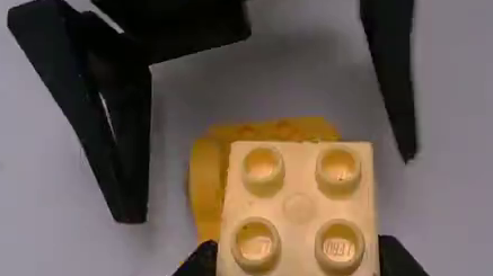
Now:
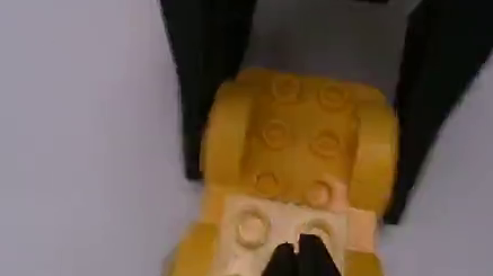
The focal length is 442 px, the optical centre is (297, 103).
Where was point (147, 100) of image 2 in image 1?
[87, 177]
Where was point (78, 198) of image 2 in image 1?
[35, 274]
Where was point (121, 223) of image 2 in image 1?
out of view
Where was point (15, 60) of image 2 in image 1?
out of view
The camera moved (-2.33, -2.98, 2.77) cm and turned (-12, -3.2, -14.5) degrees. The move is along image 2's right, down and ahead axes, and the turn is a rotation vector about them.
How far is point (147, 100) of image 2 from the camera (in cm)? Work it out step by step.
Same point in image 1: (87, 177)
Lens distortion: small
Without the rotation = (87, 177) rotated by (12, 3.2, 14.5) degrees = (117, 34)
Shift in y = 34 − 100 = -66 px
Pixels from centre = 34 − 103 = -69 px
Depth = (focal length × move down − pixels from centre × move ahead) ÷ shift = (442 × (-2.98) − (-69) × 2.77) ÷ (-66) = (-1317.16 − (-191.13)) ÷ (-66) = -1126.03 ÷ (-66) = 17.1 cm
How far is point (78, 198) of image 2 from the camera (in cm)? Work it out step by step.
Same point in image 1: (35, 274)
Lens distortion: small
Without the rotation = (35, 274) rotated by (12, 3.2, 14.5) degrees = (56, 110)
Shift in y = 110 − 198 = -88 px
Pixels from centre = 110 − 103 = 7 px
Depth = (focal length × move down − pixels from centre × move ahead) ÷ shift = (442 × (-2.98) − 7 × 2.77) ÷ (-88) = (-1317.16 − 19.39) ÷ (-88) = -1336.55 ÷ (-88) = 15.2 cm
